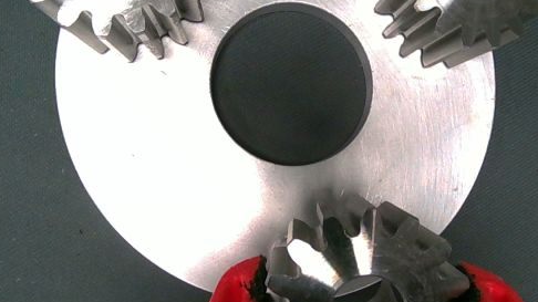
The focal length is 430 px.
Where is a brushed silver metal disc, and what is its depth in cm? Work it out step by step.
Position in the image: (200, 206)
Edge pixels: (63, 132), (399, 46)
Apparent size = √((399 - 63)² + (132 - 46)²) = 347 px
Actual size ≈ 10.2 cm
Distance = focal length × actual size / apparent size = 430 × 10.2 / 347 = 12.6 cm
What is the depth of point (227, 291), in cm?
8.3
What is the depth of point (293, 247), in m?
0.086
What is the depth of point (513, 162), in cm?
15.1
